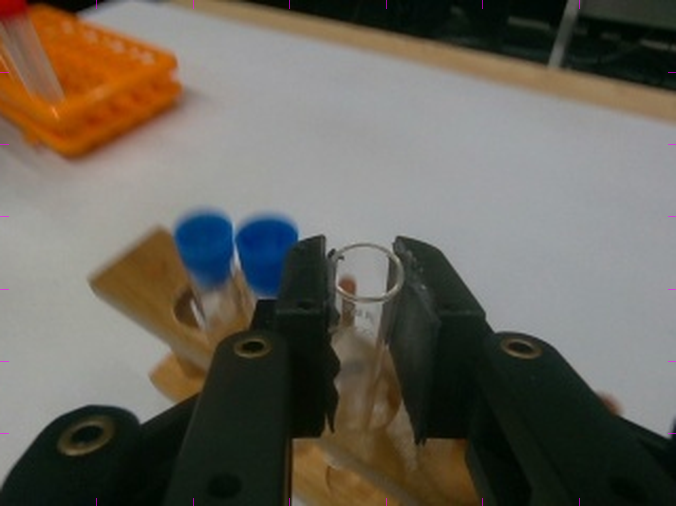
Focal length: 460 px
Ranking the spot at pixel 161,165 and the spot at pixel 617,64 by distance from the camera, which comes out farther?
the spot at pixel 617,64
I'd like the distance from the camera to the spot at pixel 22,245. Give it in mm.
about 295 millimetres
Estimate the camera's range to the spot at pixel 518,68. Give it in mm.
about 489 millimetres
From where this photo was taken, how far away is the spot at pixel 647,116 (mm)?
about 416 millimetres
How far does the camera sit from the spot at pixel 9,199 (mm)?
about 330 millimetres
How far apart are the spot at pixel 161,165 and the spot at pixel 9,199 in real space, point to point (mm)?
about 114 millimetres
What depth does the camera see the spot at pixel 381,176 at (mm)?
about 337 millimetres
